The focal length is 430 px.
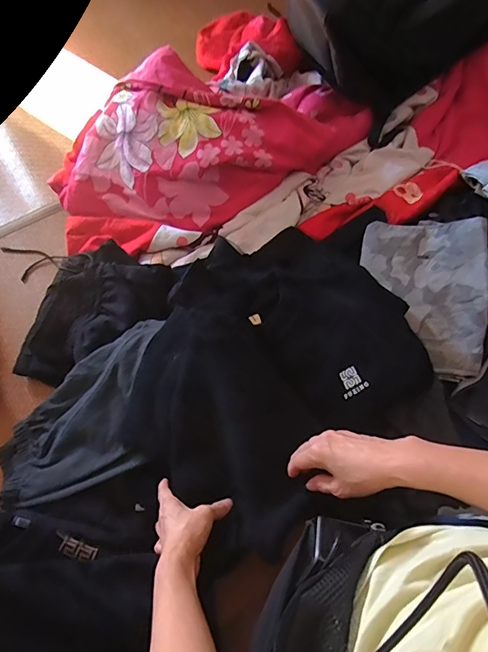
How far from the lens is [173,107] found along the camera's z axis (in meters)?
0.772

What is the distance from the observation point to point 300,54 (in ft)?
3.122

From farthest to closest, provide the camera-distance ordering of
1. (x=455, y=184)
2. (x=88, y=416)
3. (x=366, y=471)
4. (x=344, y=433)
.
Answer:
1. (x=455, y=184)
2. (x=88, y=416)
3. (x=344, y=433)
4. (x=366, y=471)

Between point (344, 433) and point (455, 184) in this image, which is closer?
point (344, 433)

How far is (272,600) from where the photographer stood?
0.405 m

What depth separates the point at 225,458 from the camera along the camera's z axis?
0.546 meters

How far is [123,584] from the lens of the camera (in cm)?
52.0

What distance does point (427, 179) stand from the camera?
870mm

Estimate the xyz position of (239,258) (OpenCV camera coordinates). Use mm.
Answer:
(-8, -114, 724)

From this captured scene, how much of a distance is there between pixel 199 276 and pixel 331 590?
0.455 metres

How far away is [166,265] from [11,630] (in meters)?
0.574

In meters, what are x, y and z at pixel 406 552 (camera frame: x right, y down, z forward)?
(0.135, 0.188, 0.354)

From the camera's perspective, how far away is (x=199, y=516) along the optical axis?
1.549ft

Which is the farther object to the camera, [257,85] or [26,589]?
[257,85]

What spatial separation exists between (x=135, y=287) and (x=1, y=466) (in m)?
0.369

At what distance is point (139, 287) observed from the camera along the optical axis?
749 mm

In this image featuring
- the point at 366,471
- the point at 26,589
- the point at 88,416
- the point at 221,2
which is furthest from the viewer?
the point at 221,2

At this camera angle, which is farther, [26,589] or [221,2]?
[221,2]

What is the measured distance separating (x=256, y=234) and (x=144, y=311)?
0.825 ft

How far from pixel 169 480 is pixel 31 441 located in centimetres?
27.4

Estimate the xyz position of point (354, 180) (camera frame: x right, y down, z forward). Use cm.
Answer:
(23.1, -30.1, 88.9)

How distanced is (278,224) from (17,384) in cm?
55.8

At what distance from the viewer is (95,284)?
789 mm
